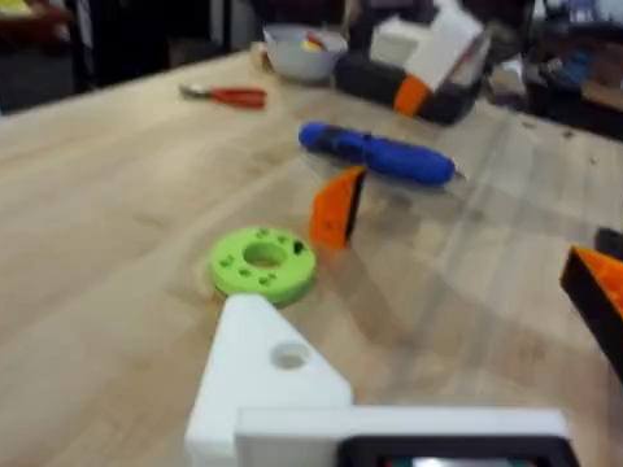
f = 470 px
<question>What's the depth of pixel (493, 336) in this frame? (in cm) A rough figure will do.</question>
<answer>~39cm</answer>
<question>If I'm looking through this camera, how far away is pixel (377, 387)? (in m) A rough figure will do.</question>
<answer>~0.33m</answer>
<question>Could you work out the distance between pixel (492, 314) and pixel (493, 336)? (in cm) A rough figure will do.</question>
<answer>~3cm</answer>
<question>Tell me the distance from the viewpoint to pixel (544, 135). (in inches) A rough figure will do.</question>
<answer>~32in</answer>
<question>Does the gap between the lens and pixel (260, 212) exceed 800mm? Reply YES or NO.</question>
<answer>NO</answer>
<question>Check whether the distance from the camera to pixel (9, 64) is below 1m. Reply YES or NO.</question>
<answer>NO</answer>
